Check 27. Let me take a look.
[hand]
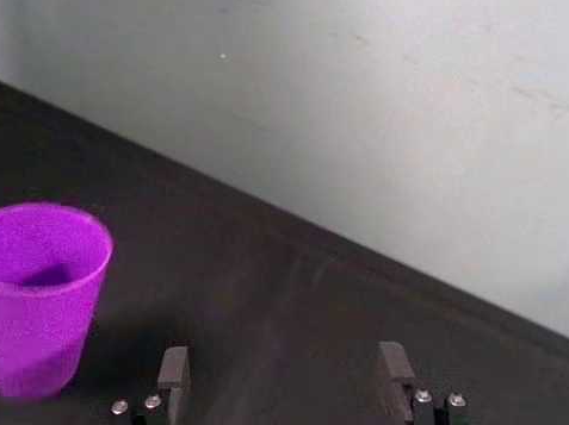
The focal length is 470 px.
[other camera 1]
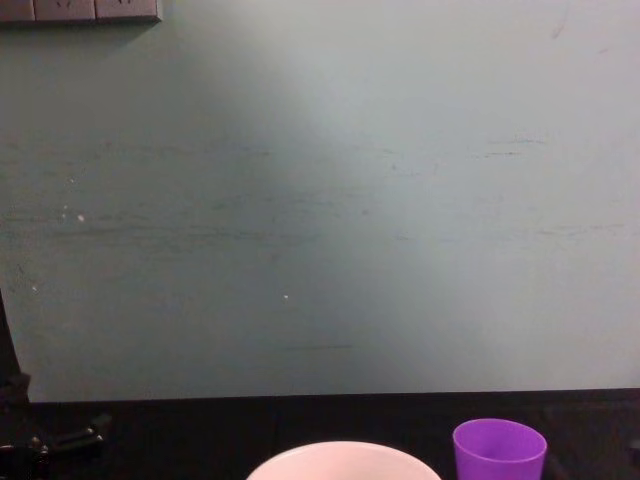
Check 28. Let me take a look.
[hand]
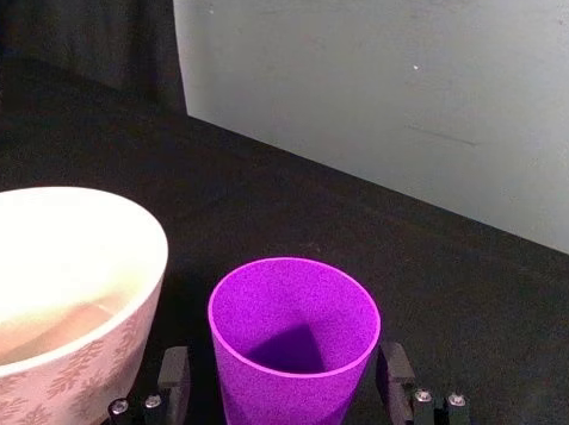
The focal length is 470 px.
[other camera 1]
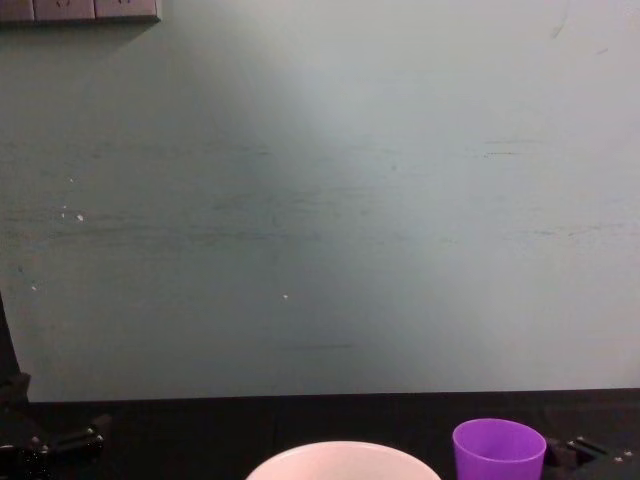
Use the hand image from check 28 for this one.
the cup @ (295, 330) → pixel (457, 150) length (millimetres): 548
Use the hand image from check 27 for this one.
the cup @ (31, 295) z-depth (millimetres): 180
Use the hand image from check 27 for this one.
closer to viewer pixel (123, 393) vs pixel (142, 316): pixel (123, 393)
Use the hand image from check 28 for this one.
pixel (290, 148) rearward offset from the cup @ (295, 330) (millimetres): 654
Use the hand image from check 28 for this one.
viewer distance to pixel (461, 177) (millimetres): 703
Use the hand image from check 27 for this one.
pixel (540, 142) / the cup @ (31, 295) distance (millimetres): 638
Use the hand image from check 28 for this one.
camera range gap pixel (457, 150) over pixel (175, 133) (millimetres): 174
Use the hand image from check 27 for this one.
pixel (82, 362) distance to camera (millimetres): 261
